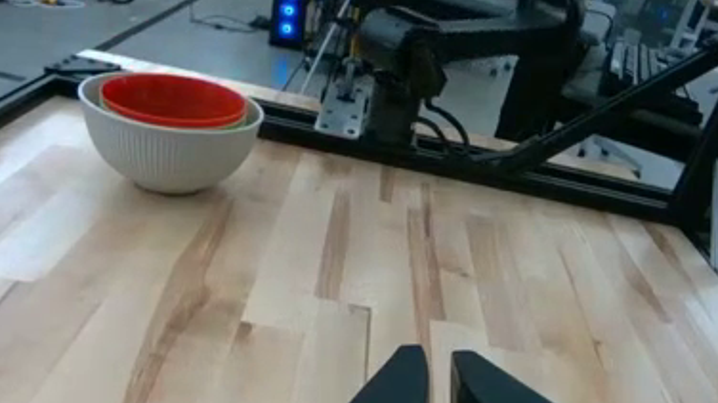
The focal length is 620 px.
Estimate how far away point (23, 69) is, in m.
3.069
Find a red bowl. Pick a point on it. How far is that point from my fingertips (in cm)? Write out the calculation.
Where the fingertips would meet: pixel (440, 374), depth ≈ 11.0 cm
Red bowl: pixel (168, 100), depth ≈ 56.6 cm
Forward = object depth − fingertip depth = 56.6 − 11.0 = 45.6 cm
Right of the fingertips ≈ -20.7 cm
Down from the fingertips ≈ -17.2 cm
Total distance = √(forward² + right² + down²) = √(45.6² + (-20.7)² + (-17.2)²) = 52.9 cm
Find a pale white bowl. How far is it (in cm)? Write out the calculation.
Pixel: (176, 161)
Edge pixels: (86, 123), (247, 153)
Size in the image = √((247 − 86)² + (153 − 123)²) = 164 px
Physical size ≈ 12.6 cm
Depth = focal length × physical size / size in the image = 620 × 12.6 / 164 = 47.6 cm
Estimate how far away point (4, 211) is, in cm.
46.0
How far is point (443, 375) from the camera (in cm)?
41.2
